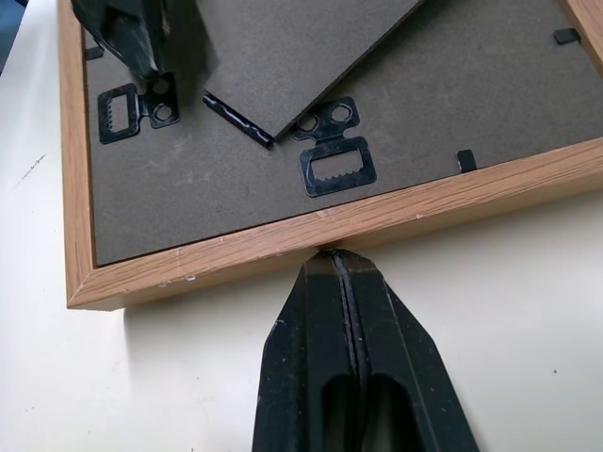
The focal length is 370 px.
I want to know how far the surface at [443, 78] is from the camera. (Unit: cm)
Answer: That's 11.1 cm.
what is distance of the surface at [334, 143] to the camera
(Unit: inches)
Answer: About 4.2 in from the camera.
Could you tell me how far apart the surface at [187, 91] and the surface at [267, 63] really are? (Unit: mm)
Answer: It's about 28 mm.
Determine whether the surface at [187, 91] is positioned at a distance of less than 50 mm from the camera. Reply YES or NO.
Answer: NO.
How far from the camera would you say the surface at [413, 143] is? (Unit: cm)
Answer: It's 10.4 cm away.
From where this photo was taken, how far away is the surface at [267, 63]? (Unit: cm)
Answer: Estimated at 11.7 cm.
